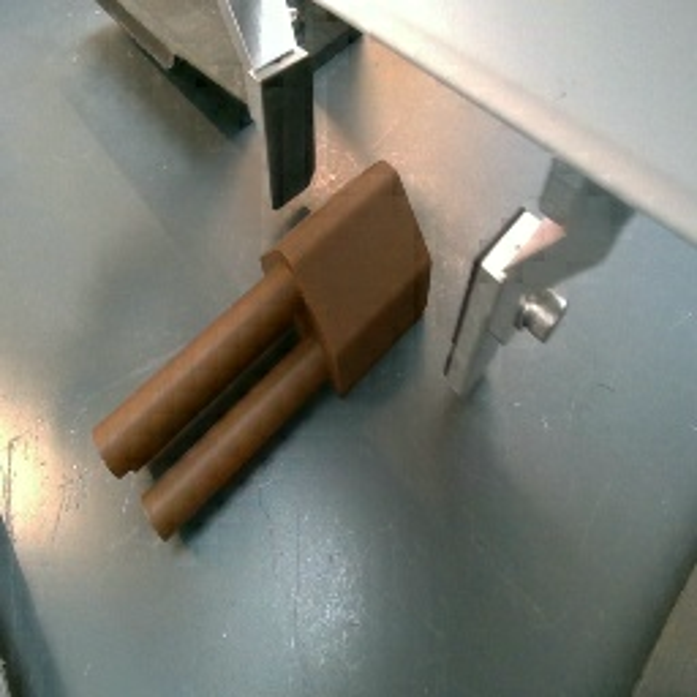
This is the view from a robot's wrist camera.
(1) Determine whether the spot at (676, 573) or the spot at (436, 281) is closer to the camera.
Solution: the spot at (676, 573)
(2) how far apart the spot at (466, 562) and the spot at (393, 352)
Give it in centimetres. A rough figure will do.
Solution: approximately 5 centimeters
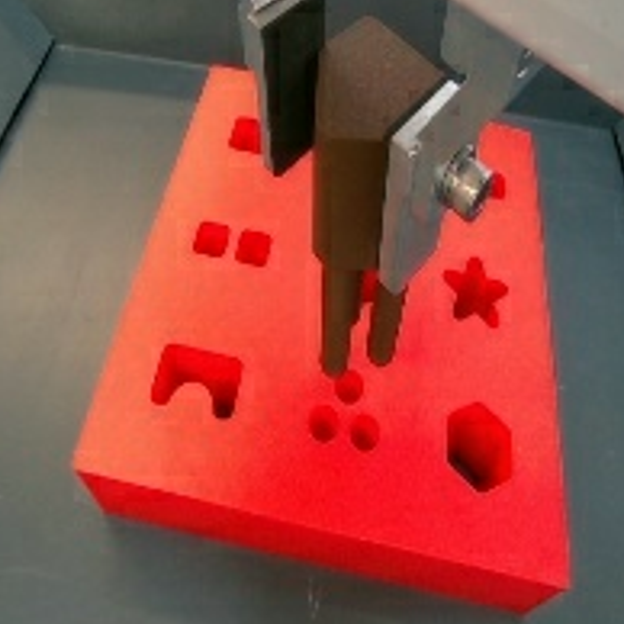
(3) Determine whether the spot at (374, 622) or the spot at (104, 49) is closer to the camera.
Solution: the spot at (374, 622)
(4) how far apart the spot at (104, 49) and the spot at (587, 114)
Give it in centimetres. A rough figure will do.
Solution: approximately 42 centimeters
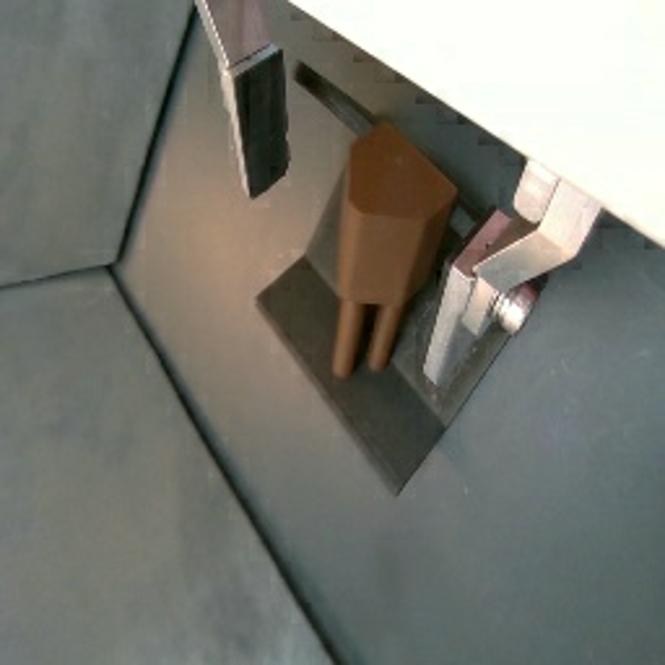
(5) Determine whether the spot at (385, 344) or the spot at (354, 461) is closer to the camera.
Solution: the spot at (385, 344)
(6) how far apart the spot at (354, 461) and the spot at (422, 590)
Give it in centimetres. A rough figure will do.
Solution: approximately 7 centimeters
